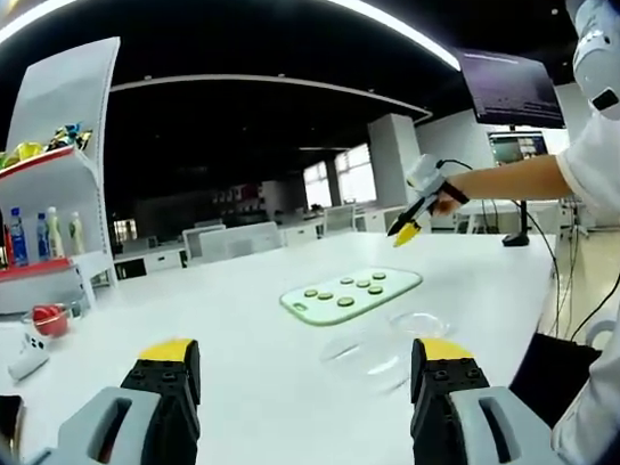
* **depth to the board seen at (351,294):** 47.0 cm
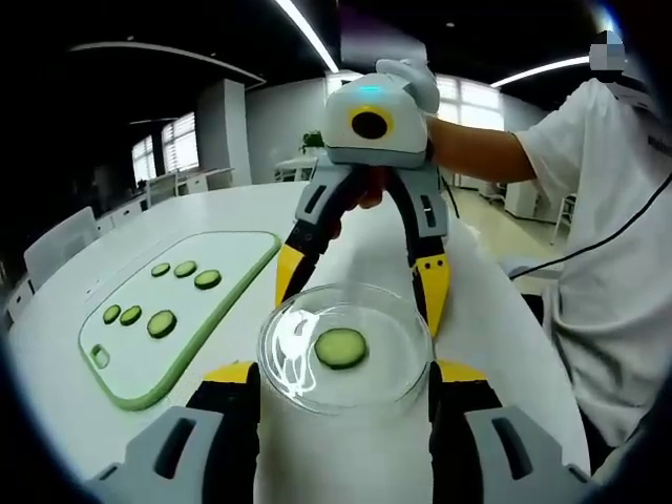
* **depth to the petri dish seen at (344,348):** 12.8 cm
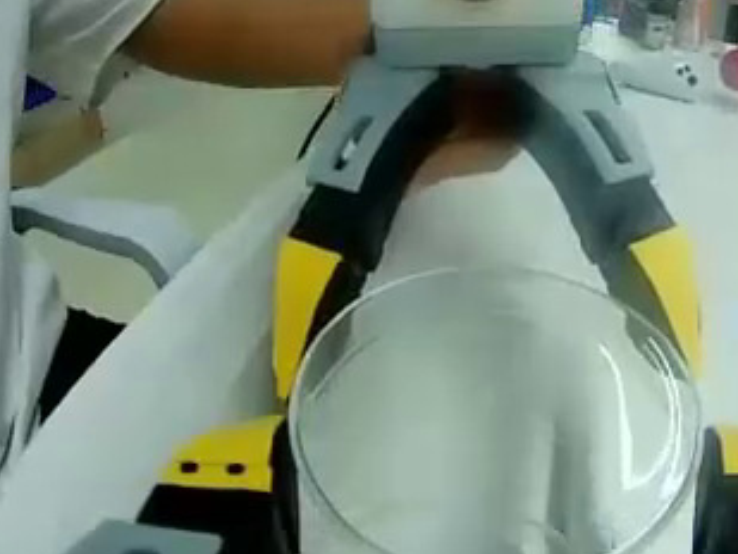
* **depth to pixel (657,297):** 12.6 cm
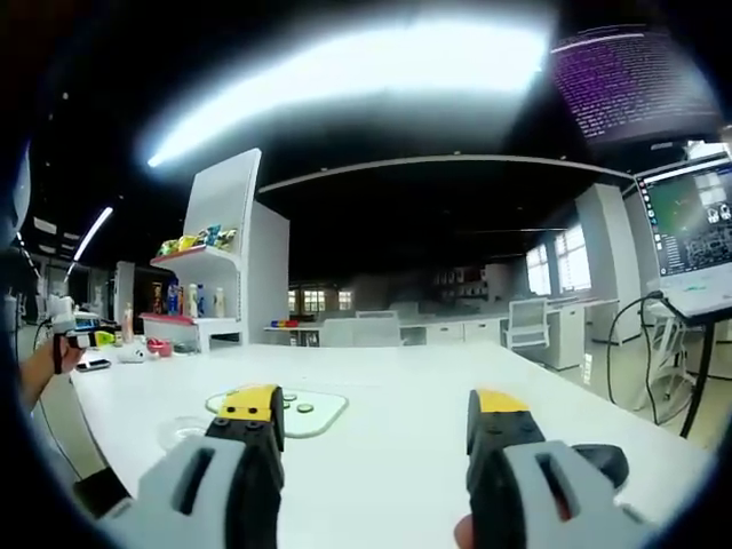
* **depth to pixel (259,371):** 69.1 cm
